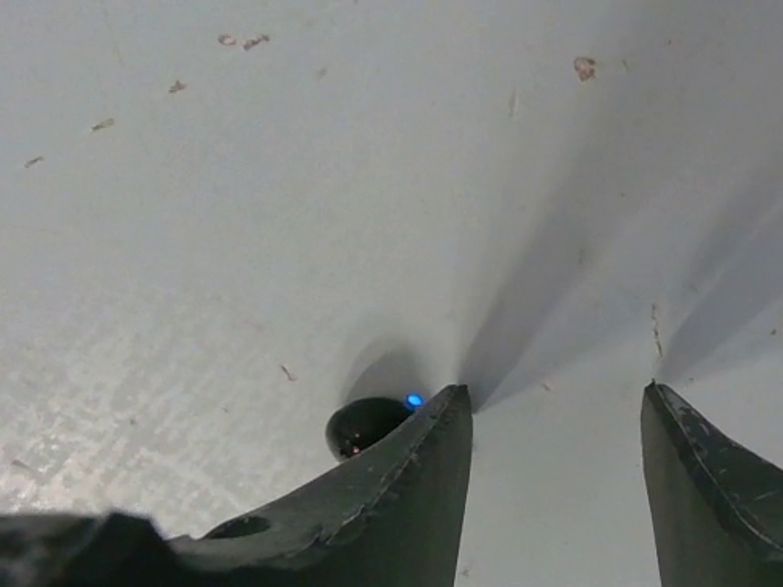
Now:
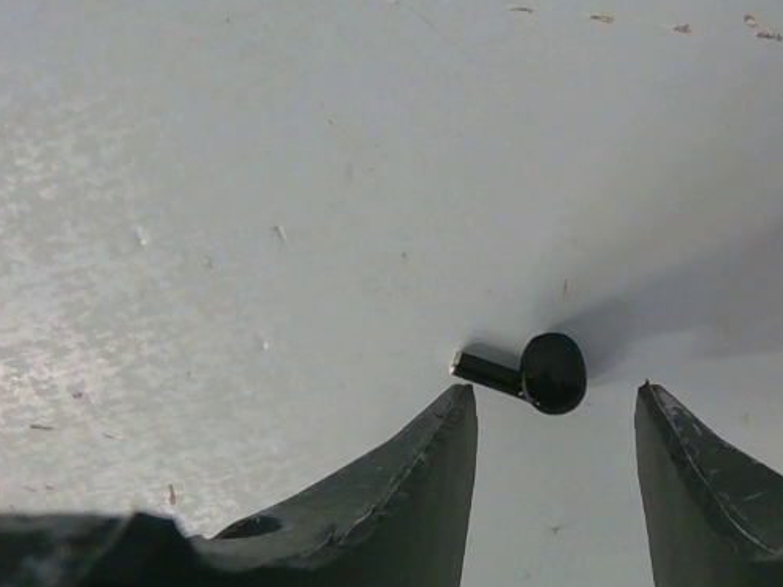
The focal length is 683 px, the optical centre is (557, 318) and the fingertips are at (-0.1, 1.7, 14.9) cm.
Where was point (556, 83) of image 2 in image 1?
[119, 204]
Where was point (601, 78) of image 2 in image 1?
[152, 175]
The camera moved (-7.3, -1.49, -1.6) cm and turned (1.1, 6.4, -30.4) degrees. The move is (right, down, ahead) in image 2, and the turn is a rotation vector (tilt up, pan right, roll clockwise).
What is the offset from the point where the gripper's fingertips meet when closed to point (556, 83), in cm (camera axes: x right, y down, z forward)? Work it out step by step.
In image 1: (119, 204)
Lens distortion: small
Corrected for the turn = (119, 204) rotated by (-1.1, -6.4, 30.4) degrees = (137, -31)
Shift in x = 137 - 556 = -419 px
Pixels from centre = 137 - 557 = -420 px
Depth = (focal length * move right - pixels from centre * move ahead) / shift = (683 * (-7.3) - (-420) * (-1.6)) / (-419) = (-4985.9 - 672) / (-419) = -5657.9 / (-419) = 13.5 cm
Right of the camera = (x - centre x) * depth / focal length = (556 - 557) * 13.5 / 683 = 0.0 cm
Down from the camera = (y - centre y) * depth / focal length = (83 - 318) * 13.5 / 683 = -4.6 cm
Offset = (right, down, depth) - fingertips = (0.0, -4.6, 13.5) - (-0.1, 1.7, 14.9) = (0.1, -6.3, -1.4) cm
Between the fingers? no
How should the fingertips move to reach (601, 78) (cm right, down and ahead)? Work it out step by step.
In image 1: (152, 175)
Lens distortion: small
Corrected for the turn = (152, 175) rotated by (-1.1, -6.4, 30.4) degrees = (185, -38)
Shift in x = 185 - 601 = -416 px
Pixels from centre = 185 - 557 = -372 px
Depth = (focal length * move right - pixels from centre * move ahead) / shift = (683 * (-7.3) - (-372) * (-1.6)) / (-416) = (-4985.9 - 595.2) / (-416) = -5581.1 / (-416) = 13.4 cm
Right of the camera = (x - centre x) * depth / focal length = (601 - 557) * 13.4 / 683 = 0.9 cm
Down from the camera = (y - centre y) * depth / focal length = (78 - 318) * 13.4 / 683 = -4.7 cm
Offset = (right, down, depth) - fingertips = (0.9, -4.7, 13.4) - (-0.1, 1.7, 14.9) = (1.0, -6.4, -1.5) cm
Between the fingers? no
